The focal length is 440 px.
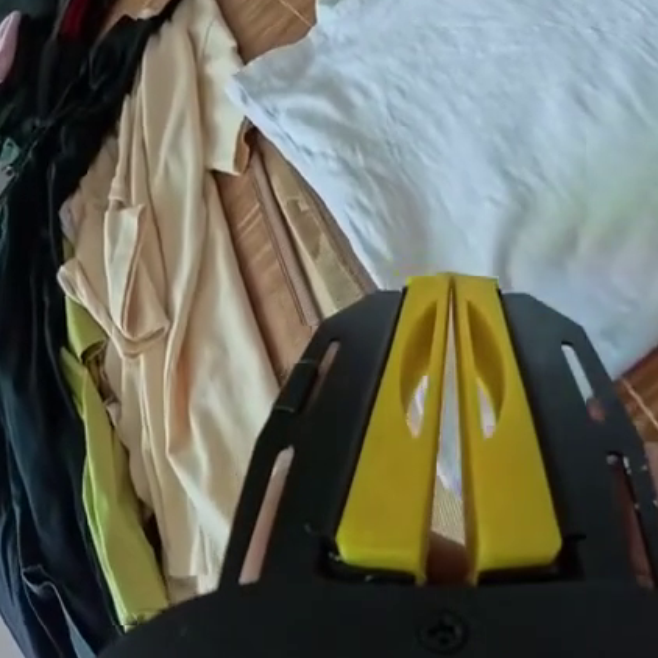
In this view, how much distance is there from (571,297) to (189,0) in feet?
2.085

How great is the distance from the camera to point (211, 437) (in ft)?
1.041

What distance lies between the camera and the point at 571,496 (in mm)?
63

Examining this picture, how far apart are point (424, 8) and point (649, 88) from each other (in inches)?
7.02

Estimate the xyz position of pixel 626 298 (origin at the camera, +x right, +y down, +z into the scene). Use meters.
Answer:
(0.119, -0.011, 0.150)

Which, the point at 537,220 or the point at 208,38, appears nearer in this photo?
the point at 537,220

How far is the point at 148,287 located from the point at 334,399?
13.31 inches

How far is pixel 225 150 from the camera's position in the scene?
0.379 meters

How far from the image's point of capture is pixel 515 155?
0.200m

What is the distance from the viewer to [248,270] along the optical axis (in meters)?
0.345

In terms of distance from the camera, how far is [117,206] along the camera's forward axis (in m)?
0.419

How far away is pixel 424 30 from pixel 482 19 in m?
0.044

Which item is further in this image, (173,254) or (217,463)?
(173,254)

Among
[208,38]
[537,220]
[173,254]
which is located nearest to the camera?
[537,220]

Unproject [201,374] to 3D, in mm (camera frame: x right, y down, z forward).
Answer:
(-99, 35, 340)

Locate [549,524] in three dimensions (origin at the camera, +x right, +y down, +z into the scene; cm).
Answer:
(3.3, 3.2, 6.0)

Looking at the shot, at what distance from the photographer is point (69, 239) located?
0.445m

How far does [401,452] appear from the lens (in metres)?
0.077

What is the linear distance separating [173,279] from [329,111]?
0.199 metres

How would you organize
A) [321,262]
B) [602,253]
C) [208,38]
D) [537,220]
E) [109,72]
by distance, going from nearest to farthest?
[602,253] → [537,220] → [321,262] → [208,38] → [109,72]

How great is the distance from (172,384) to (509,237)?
0.268 m

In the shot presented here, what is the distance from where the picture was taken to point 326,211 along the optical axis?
296 millimetres

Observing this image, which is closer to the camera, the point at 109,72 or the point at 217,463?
the point at 217,463
